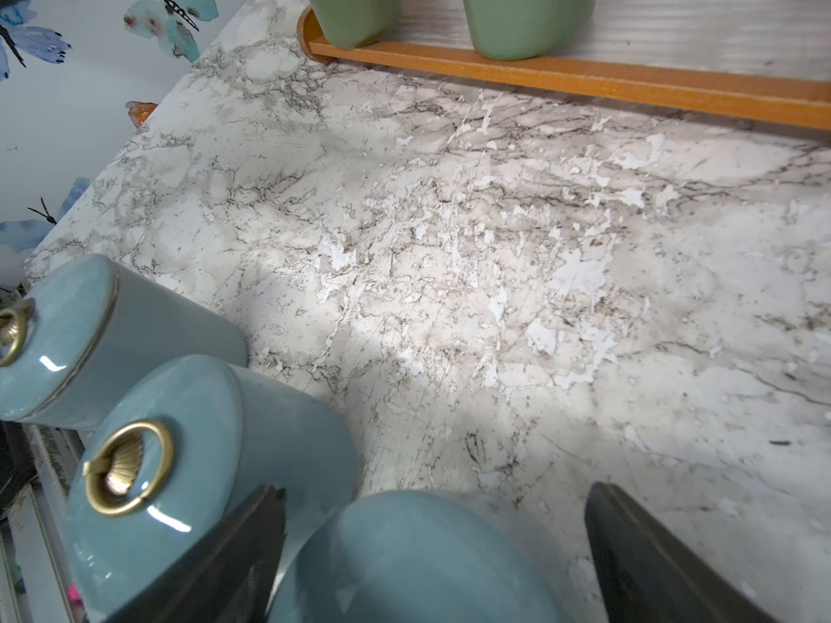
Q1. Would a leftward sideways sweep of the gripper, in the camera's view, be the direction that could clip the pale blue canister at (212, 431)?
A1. Yes

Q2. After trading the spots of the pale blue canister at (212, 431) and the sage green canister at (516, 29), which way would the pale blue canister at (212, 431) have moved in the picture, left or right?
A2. Right

